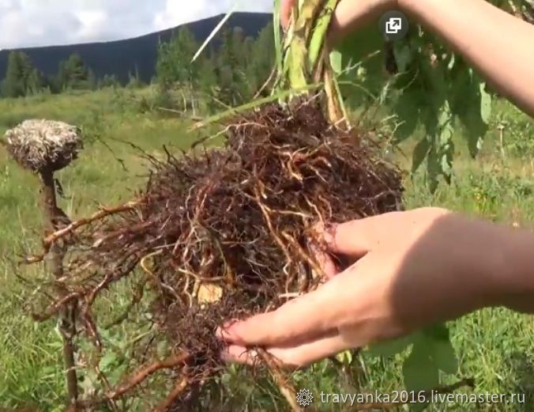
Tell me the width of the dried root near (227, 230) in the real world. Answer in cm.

The span of the dried root near (227, 230) from edge to edge is 25.8 cm.

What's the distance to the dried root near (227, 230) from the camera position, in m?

The dried root near (227, 230) has a depth from the camera of 0.792 m.

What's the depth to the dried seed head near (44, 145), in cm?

The dried seed head near (44, 145) appears at a camera distance of 92.9 cm.

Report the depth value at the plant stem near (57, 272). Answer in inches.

The distance from the camera to the plant stem near (57, 272) is 33.9 in.

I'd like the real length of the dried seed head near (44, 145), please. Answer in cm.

The overall length of the dried seed head near (44, 145) works out to 6.0 cm.

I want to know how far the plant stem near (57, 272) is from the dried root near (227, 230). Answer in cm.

Measured in 3D, the distance from the plant stem near (57, 272) to the dried root near (227, 230) is 15.0 cm.

